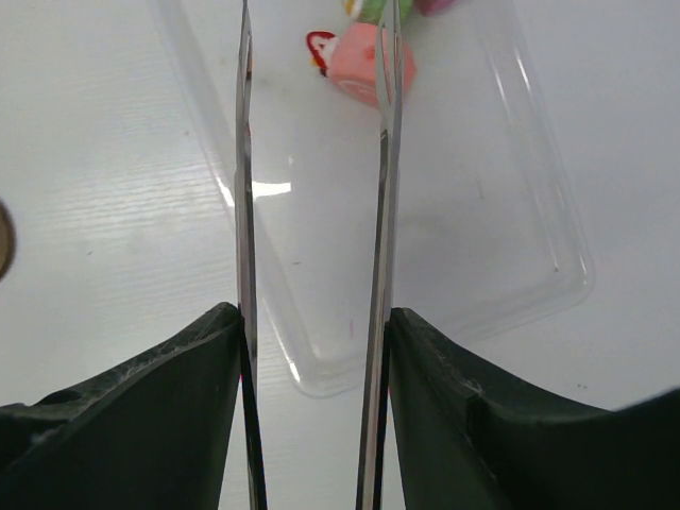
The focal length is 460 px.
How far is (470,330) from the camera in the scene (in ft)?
1.210

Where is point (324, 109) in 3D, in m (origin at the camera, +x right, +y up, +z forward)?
(-0.012, 0.108, 0.341)

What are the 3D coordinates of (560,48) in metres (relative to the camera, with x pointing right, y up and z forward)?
(0.167, 0.157, 0.352)

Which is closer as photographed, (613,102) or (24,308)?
(24,308)

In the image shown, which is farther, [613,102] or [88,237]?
[613,102]

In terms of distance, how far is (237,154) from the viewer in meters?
0.337

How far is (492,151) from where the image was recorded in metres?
0.356

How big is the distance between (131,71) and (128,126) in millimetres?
40

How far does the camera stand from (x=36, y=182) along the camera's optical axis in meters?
0.327

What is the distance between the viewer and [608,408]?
384mm

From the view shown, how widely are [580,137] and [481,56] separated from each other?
0.327 feet

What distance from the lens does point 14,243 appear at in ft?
1.081

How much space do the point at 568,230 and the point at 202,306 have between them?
293 mm

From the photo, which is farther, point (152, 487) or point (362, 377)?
point (362, 377)

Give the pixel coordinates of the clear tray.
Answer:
[470, 245]

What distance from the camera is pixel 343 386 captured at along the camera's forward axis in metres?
0.364

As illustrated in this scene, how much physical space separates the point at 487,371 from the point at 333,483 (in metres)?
0.329

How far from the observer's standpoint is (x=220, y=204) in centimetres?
34.1
